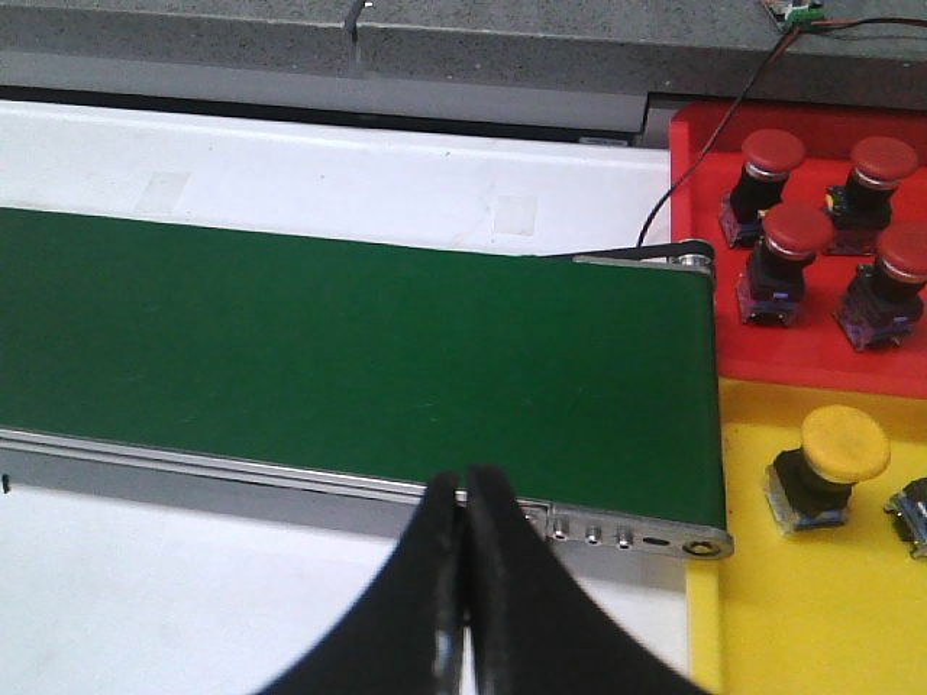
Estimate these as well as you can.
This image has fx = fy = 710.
<question>What planar move lines the claw up with the yellow tray at pixel (813, 611), no forward motion?</question>
<answer>Right by 6.7 in, down by 7.1 in</answer>
<question>Horizontal and vertical move so the jaws point at the red button at pixel (774, 151)?</question>
<answer>Right by 7.4 in, up by 0.7 in</answer>
<question>For the red tray at pixel (808, 354), what's the left/right correction for the gripper?</question>
<answer>Right by 8.3 in</answer>
<question>If the hand keeps moving straight where it points, how far until the fingertips are level with the yellow button at pixel (845, 445)?</question>
<answer>7.4 in</answer>
<question>Along the gripper's pointing direction, would the red button at pixel (774, 151) lie beyond a 20 in advance? Answer yes or no.</question>
<answer>No</answer>
